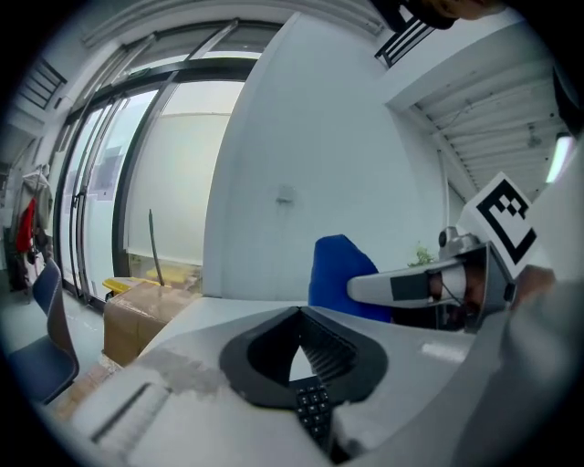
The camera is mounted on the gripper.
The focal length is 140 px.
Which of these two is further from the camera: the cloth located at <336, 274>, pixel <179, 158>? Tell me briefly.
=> Pixel <179, 158> is the more distant one.
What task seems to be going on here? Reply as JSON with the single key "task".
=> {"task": "handling a blue object at a white table with a gripper"}
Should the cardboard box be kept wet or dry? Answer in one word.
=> Dry
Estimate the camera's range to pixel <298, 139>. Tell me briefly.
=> Maybe 70.1 centimetres.
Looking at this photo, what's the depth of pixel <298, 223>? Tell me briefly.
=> Looks like 72.0 centimetres.
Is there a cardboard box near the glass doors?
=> Yes, there is a cardboard box near the glass doors.
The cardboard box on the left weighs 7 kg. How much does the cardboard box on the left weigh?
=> It weighs 7 kg.
